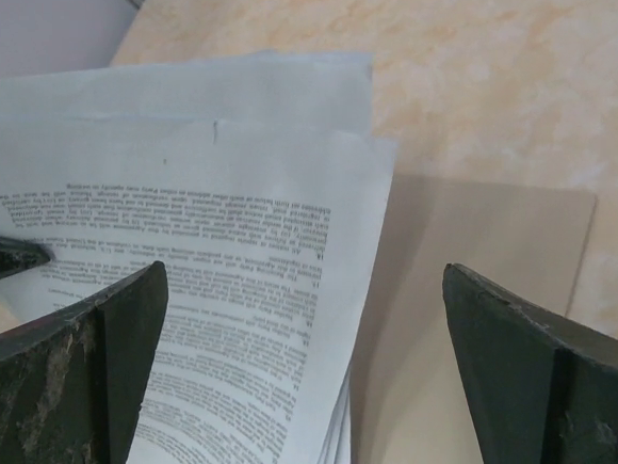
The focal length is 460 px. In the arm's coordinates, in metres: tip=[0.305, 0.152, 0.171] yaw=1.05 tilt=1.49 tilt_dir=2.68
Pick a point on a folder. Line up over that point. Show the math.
Folder: at (493, 262)
Where the gripper would land: (465, 380)
Offset right in the picture ≈ 0.030 m
Offset up in the picture ≈ 0.062 m
Picture right, in the arm's axes = (cos(yaw), sin(yaw)) = (cos(1.05), sin(1.05)) = (0.498, 0.867)
Picture up, in the arm's axes = (-sin(yaw), cos(yaw)) = (-0.867, 0.498)
Move = offset right × picture right + offset up × picture up = 0.030 × (0.498, 0.867) + 0.062 × (-0.867, 0.498) = (-0.039, 0.057) m
Goal = tip + move = (0.305, 0.152) + (-0.039, 0.057) = (0.266, 0.209) m
Length of the move = √((-0.039)² + 0.057²) = 0.069 m
Lined up before the move (within 0.02 m)? 0.069 ≥ 0.02, so no
